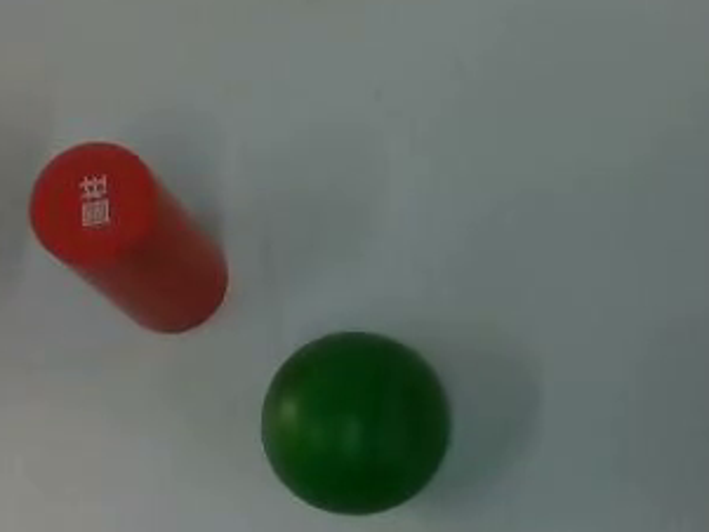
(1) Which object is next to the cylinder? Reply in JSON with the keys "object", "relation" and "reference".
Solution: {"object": "green ball", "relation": "next to", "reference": "red cylinder"}
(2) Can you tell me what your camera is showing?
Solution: I see a red cylinder with white markings on its end and a green ball, both on a plain pale surface.
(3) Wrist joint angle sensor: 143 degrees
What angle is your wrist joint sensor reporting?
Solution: 143 degrees
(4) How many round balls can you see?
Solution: There is one ball.
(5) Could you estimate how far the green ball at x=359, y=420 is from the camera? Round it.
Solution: 32 cm.
